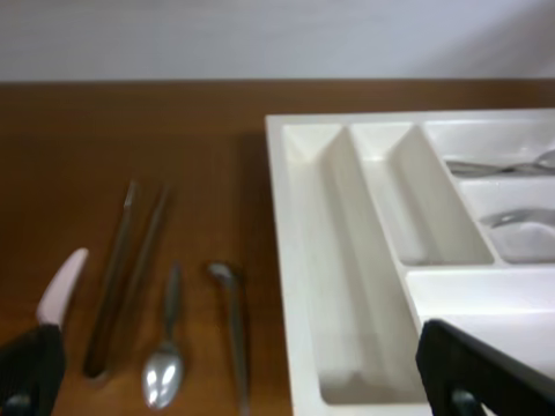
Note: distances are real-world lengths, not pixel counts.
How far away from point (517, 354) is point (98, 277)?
360 millimetres

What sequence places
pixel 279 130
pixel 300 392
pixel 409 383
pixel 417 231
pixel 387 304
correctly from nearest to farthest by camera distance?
1. pixel 300 392
2. pixel 409 383
3. pixel 387 304
4. pixel 417 231
5. pixel 279 130

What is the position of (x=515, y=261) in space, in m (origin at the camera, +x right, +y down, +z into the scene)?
(0.224, 0.051, 0.374)

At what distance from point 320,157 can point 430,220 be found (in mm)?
141

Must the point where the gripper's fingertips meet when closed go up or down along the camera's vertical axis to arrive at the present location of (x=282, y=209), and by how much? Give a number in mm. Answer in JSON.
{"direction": "up", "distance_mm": 32}

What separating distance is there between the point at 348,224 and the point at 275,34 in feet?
1.089

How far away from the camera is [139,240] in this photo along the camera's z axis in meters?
0.370

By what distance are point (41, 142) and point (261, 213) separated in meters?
0.318

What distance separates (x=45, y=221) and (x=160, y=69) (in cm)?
31.7

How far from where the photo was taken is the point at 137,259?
35.3cm

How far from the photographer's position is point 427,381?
95mm

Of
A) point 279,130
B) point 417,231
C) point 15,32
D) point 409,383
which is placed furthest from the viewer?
point 15,32

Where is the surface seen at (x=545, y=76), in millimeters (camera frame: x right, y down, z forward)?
(427, -211, 638)

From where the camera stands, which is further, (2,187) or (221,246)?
(2,187)

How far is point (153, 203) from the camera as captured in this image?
1.329 feet

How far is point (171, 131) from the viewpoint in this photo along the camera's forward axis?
0.501 metres

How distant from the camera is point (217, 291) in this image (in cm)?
33.5

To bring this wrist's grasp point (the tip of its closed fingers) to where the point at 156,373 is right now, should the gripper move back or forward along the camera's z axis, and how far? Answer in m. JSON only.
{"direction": "forward", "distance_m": 0.183}

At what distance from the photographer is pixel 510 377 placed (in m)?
0.068

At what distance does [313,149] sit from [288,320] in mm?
243

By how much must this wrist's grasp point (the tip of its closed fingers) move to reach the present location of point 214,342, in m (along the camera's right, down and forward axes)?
(-0.042, 0.076, 0.208)

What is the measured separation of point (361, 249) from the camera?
0.370 meters

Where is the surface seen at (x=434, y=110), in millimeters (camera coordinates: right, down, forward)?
(223, -140, 559)

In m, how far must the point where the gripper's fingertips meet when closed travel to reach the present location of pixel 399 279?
0.230

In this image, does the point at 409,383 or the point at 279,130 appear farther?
the point at 279,130

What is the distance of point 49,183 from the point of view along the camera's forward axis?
1.377 ft

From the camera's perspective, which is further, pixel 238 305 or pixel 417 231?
pixel 417 231
